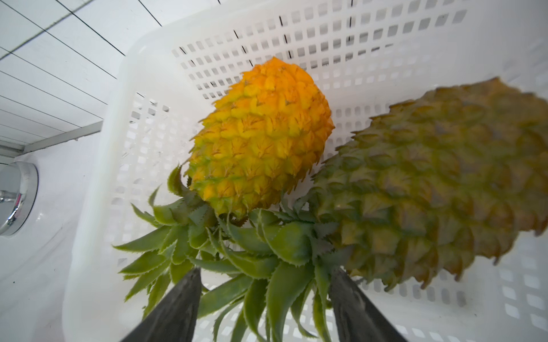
Input: Should the gripper go up or down in the frame to retreat from the orange pineapple @ (x=261, y=133)?
Output: down
Input: Gripper to the right of the greenish pineapple @ (x=430, y=183)? Answer yes or no.
Output: No
Input: In this image, would the orange pineapple @ (x=261, y=133) be right or left of the greenish pineapple @ (x=430, y=183)?
Output: left
Input: The gripper should steer clear of the greenish pineapple @ (x=430, y=183). Does that mean moving down or up in the image?
Output: down
